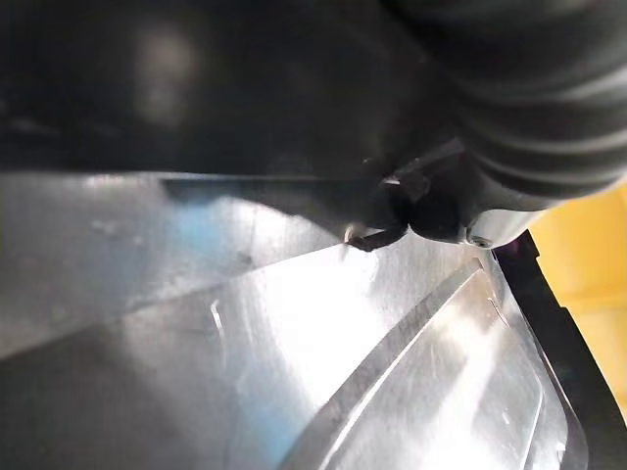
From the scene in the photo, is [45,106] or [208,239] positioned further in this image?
[208,239]

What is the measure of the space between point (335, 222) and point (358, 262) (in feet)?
0.059

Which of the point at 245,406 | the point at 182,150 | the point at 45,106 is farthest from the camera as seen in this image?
the point at 245,406

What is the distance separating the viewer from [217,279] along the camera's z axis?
8.6cm

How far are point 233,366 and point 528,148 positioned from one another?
9.6 centimetres

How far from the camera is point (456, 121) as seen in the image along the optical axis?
7.3 centimetres

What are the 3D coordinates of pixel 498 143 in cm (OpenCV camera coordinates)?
(3.9, -2.3, 6.6)

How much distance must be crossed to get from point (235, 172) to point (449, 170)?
6.3cm

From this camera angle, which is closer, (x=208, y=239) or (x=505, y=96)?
(x=505, y=96)

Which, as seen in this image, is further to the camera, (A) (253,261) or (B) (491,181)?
(A) (253,261)

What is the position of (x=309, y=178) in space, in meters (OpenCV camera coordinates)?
(-0.005, -0.025, 0.108)

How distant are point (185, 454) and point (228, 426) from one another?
2.2 centimetres

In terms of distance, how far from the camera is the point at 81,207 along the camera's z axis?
0.067 m

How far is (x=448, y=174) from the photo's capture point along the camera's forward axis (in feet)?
0.277

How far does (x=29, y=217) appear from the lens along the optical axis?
60 mm

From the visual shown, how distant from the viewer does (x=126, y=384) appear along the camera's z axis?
2.65 inches

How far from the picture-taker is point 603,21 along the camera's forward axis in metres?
0.038

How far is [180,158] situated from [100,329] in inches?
1.77

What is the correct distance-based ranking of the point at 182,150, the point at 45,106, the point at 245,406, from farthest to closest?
the point at 245,406 → the point at 182,150 → the point at 45,106

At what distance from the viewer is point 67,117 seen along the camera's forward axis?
58mm

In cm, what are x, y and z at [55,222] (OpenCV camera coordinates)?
(-5.7, -0.5, 6.3)

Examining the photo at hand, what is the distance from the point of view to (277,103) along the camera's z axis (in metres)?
0.069
